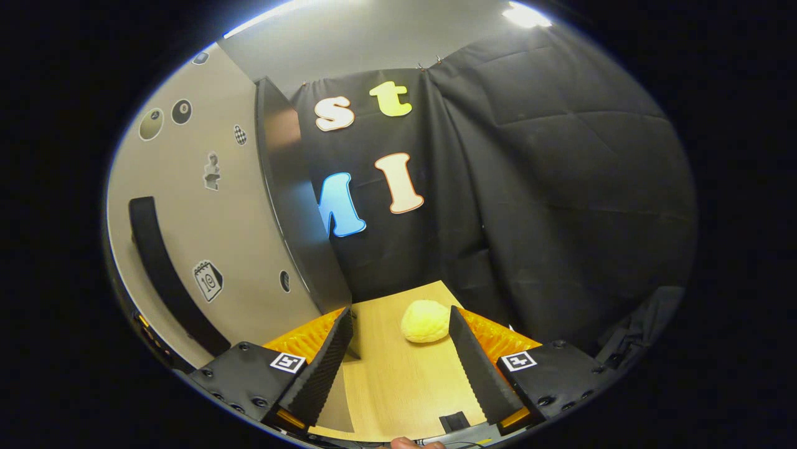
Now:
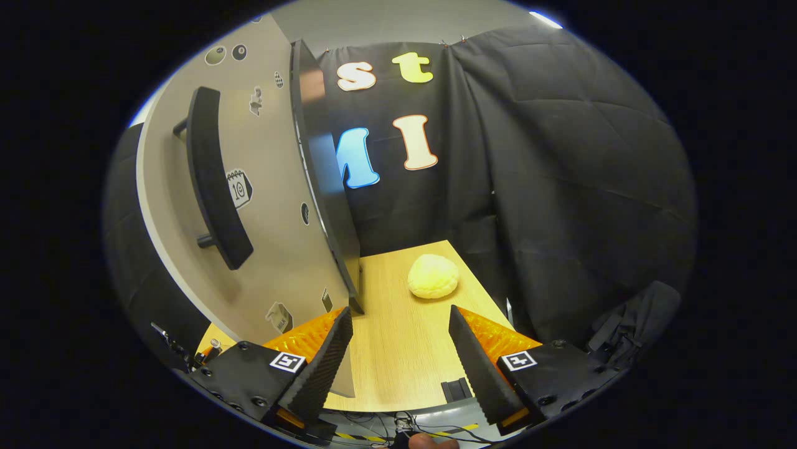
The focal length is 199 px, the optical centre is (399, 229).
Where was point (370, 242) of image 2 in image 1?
[361, 288]
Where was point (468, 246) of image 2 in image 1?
[463, 282]
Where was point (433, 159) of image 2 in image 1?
[419, 200]
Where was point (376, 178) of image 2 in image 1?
[362, 225]
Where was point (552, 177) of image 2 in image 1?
[542, 204]
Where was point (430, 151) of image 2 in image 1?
[415, 192]
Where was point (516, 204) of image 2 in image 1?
[507, 237]
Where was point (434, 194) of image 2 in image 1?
[424, 235]
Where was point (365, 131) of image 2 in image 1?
[347, 175]
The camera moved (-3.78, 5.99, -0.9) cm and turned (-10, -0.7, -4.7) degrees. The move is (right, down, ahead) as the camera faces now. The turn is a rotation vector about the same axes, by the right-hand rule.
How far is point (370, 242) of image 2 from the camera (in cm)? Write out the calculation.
Match in image 1: (361, 288)
Lens distortion: too large to triangulate
Depth by eye ≈ 92.7 cm
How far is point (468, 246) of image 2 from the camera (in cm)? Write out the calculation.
Match in image 1: (463, 282)
Lens distortion: too large to triangulate
Depth by eye ≈ 99.0 cm
